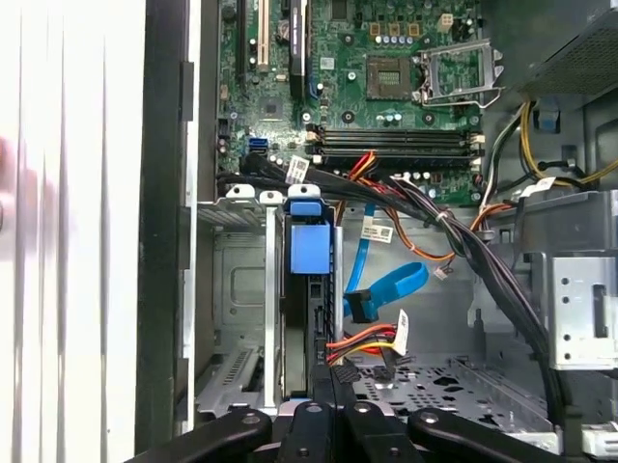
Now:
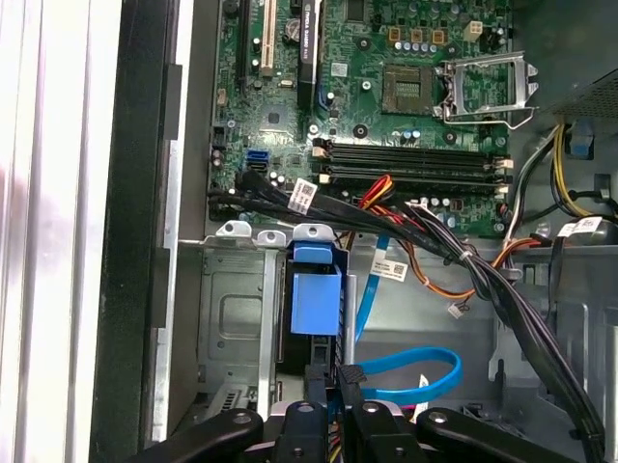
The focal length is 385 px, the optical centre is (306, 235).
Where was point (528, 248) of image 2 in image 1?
[500, 211]
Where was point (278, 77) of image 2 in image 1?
[273, 73]
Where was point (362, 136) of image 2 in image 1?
[350, 121]
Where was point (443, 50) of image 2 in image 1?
[419, 41]
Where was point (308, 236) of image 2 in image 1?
[301, 194]
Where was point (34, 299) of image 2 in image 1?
[67, 278]
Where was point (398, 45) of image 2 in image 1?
[378, 39]
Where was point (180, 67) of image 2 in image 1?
[192, 63]
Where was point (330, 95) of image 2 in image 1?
[320, 85]
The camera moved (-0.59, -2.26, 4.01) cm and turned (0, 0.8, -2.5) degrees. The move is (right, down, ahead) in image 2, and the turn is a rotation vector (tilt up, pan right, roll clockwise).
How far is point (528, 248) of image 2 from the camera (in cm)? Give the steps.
Match in image 1: (500, 211)
Lens distortion: small
With the camera's turn undone = (500, 211) rotated by (0, -0.8, 2.5) degrees = (494, 219)
Parallax in x = 494 - 528 = -34 px
Pixels from centre = 494 - 306 = 188 px
Depth = (focal length * move right - pixels from centre * move ahead) / parallax = (385 * (-0.59) - 188 * 4.01) / (-34) = (-227.15 - 753.88) / (-34) = -981.03 / (-34) = 28.9 cm
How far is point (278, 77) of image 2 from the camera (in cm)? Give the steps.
Match in image 1: (273, 73)
Lens distortion: small
With the camera's turn undone = (273, 73) rotated by (0, -0.8, 2.5) degrees = (275, 71)
Parallax in y = 71 - 77 = -6 px, too small to triangulate
Estimated depth ~ 31.3 cm
